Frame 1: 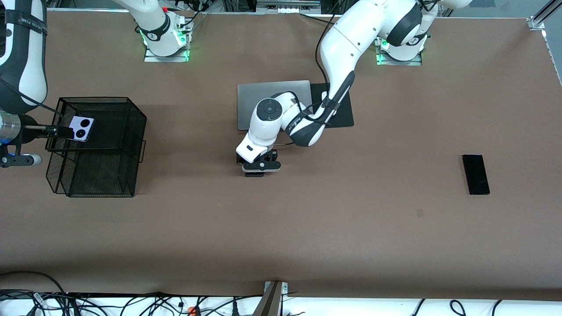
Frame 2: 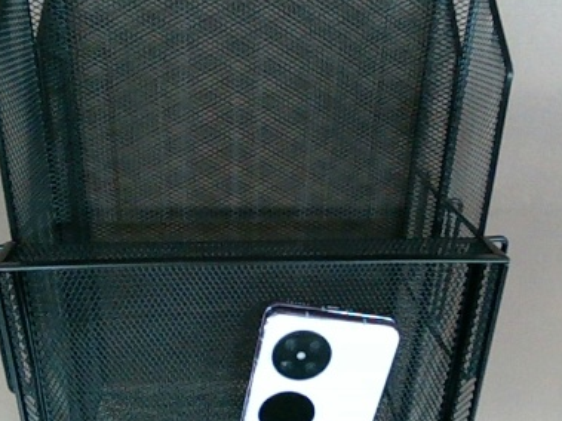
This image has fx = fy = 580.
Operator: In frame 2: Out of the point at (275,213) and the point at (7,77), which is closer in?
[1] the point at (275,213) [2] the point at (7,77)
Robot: 2
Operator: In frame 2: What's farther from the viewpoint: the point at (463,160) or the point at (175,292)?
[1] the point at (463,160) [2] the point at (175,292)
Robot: 2
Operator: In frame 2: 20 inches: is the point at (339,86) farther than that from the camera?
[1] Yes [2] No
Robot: 2
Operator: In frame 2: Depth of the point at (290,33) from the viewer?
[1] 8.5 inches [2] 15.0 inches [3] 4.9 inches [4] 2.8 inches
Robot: 2
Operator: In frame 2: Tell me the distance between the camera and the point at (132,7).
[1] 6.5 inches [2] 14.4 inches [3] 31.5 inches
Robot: 2
